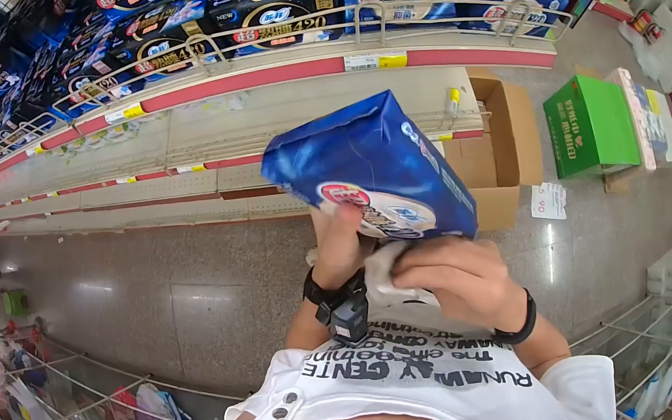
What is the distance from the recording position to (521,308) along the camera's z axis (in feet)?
0.760

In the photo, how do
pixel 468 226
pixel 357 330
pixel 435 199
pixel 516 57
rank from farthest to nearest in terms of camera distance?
1. pixel 516 57
2. pixel 357 330
3. pixel 468 226
4. pixel 435 199

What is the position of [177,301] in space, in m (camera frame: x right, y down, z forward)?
(-0.848, 0.518, 1.383)

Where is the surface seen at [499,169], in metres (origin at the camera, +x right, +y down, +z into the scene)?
(0.849, -0.192, 1.345)

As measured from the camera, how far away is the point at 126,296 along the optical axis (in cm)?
138.0

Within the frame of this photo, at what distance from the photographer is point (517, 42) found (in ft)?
0.981

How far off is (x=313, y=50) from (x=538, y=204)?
1609 millimetres

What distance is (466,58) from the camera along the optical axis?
32.7cm

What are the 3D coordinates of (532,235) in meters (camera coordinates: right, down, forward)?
(1.093, 0.167, 1.374)

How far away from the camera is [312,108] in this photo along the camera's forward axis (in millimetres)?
708

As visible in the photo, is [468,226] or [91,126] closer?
[468,226]

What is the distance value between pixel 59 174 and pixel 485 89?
1.899m

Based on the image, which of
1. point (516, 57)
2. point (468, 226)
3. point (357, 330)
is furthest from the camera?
point (516, 57)

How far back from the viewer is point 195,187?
0.960 metres

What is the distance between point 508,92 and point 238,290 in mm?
1710

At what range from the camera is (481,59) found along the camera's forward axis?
329mm

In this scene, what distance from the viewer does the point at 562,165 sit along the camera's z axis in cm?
131.9

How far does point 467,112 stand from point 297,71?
46.1 centimetres

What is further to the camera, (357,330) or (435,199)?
(357,330)

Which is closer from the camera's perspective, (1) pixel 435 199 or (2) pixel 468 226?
(1) pixel 435 199

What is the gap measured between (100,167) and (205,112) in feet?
1.269

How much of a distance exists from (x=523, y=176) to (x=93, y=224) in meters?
2.290

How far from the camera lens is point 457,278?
194mm
